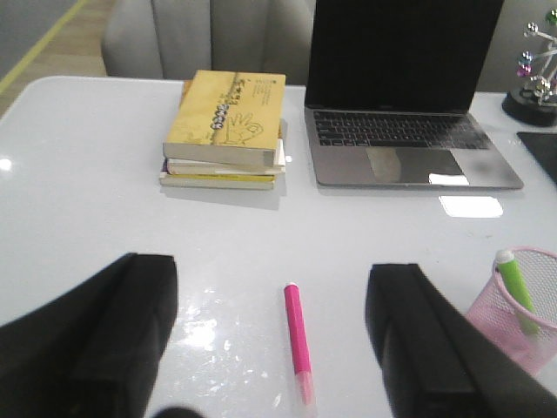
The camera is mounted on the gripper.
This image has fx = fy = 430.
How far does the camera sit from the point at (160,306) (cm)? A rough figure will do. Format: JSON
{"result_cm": 9}

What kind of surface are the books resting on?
A glossy white tabletop

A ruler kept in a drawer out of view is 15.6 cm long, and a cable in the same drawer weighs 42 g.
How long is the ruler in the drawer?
The ruler is 15.6 cm long.

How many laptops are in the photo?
There is one laptop.

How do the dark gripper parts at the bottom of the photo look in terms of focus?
Blurry and out of focus

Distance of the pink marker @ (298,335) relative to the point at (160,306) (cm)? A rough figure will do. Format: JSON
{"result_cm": 34}

